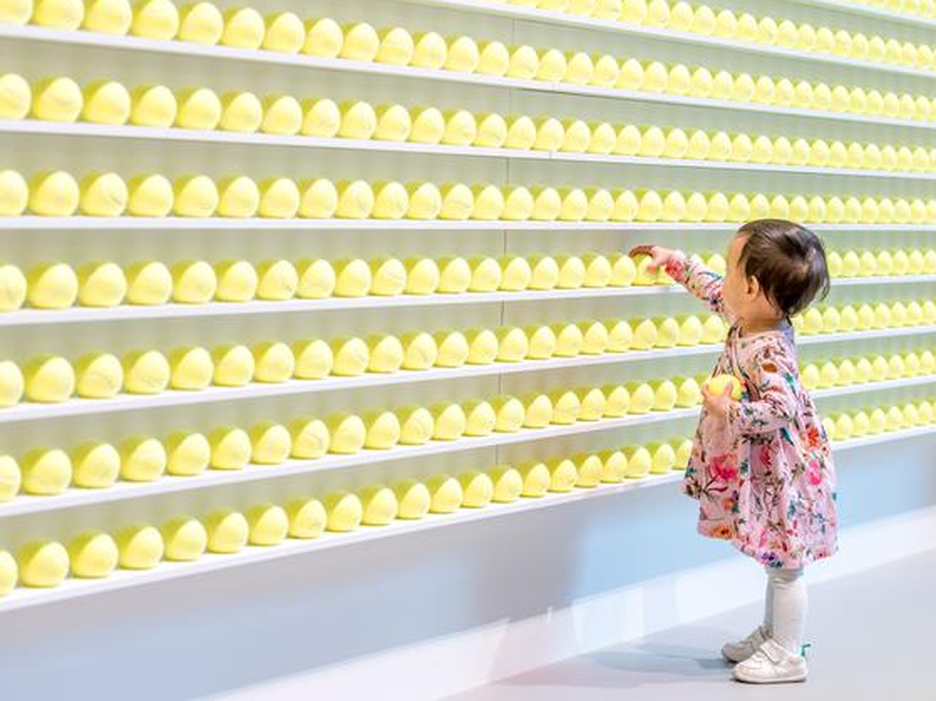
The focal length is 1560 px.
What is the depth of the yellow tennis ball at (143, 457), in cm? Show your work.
Endpoints: (121, 460), (166, 460)
Physical span ≈ 10.2 cm
Span in the image = 166 - 121 = 45 px
Depth = focal length * physical span / span in the image = 1560 * 10.2 / 45 = 353.6 cm
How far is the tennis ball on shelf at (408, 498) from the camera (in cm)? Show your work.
Endpoints: (410, 480), (410, 520)
Physical span ≈ 10.5 cm
Span in the image = 520 - 480 = 40 px
Depth = focal length * physical span / span in the image = 1560 * 10.5 / 40 = 409.5 cm
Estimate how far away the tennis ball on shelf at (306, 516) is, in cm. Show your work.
Endpoints: (306, 498), (306, 539)
Physical span ≈ 10.1 cm
Span in the image = 539 - 498 = 41 px
Depth = focal length * physical span / span in the image = 1560 * 10.1 / 41 = 384.3 cm
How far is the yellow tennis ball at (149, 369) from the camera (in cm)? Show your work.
Endpoints: (124, 372), (170, 372)
Physical span ≈ 10.4 cm
Span in the image = 170 - 124 = 46 px
Depth = focal length * physical span / span in the image = 1560 * 10.4 / 46 = 352.7 cm
